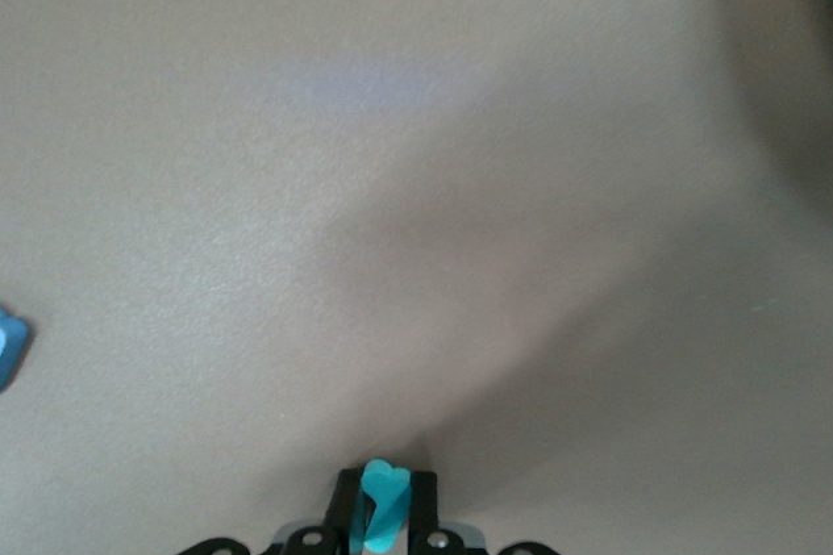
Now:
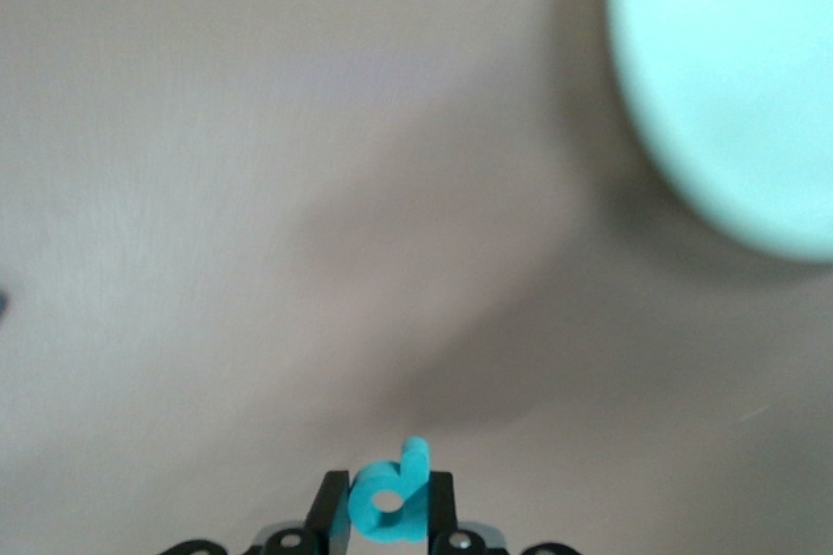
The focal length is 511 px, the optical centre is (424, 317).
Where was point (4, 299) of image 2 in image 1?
[31, 333]
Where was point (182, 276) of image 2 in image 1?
[218, 304]
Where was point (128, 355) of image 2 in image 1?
[161, 396]
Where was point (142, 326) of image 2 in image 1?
[176, 363]
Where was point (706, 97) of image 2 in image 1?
out of view
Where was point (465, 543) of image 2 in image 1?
on the gripper
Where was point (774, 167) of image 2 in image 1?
out of view
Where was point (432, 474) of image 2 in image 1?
on the gripper
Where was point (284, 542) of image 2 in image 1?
on the gripper
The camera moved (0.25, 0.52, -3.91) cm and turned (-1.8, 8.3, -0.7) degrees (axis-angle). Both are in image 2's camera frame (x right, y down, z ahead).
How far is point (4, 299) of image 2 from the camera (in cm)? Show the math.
In image 1: (31, 333)
Lens distortion: small
Corrected for the turn = (31, 333) rotated by (1.8, -8.3, 0.7) degrees = (-103, 312)
Disparity in x = -103 − 4 = -107 px
Pixels from centre = -103 − 424 = -527 px
Depth = (focal length × move right − pixels from centre × move ahead) ÷ disparity = (511 × 0.25 − (-527) × (-3.91)) ÷ (-107) = (127.75 − 2060.57) ÷ (-107) = -1932.82 ÷ (-107) = 18.1 cm
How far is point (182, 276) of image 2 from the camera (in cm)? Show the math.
In image 1: (218, 304)
Lens distortion: small
Corrected for the turn = (218, 304) rotated by (1.8, -8.3, 0.7) degrees = (126, 283)
Disparity in x = 126 − 182 = -56 px
Pixels from centre = 126 − 424 = -298 px
Depth = (focal length × move right − pixels from centre × move ahead) ÷ disparity = (511 × 0.25 − (-298) × (-3.91)) ÷ (-56) = (127.75 − 1165.18) ÷ (-56) = -1037.43 ÷ (-56) = 18.5 cm
